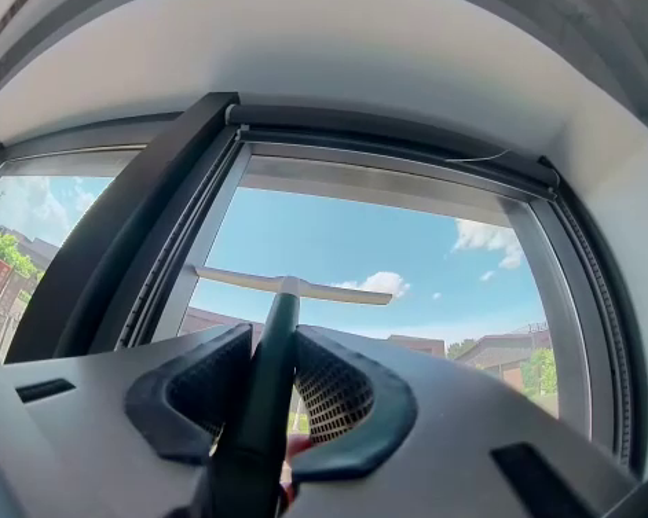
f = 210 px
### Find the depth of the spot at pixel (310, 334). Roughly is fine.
11 cm.

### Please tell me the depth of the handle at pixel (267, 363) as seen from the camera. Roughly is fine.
10 cm.

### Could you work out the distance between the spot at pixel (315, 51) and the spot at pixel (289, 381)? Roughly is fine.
49 cm.

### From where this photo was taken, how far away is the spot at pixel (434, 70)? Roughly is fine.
31 cm.

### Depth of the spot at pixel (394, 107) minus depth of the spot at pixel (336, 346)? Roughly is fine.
30 cm.

